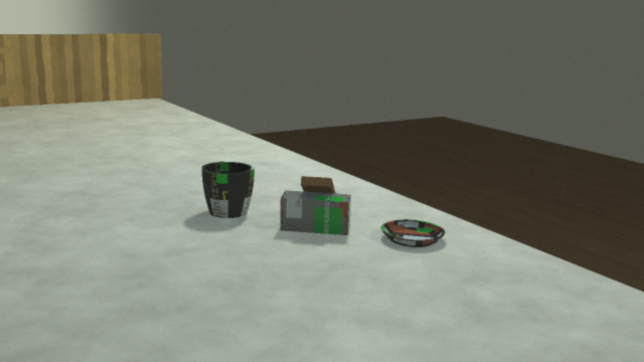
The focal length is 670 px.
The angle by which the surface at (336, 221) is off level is 90°.
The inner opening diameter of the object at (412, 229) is 0.077 m.
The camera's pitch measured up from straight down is 75°.
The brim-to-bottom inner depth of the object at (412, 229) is 0.011 m.
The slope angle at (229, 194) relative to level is 82°.
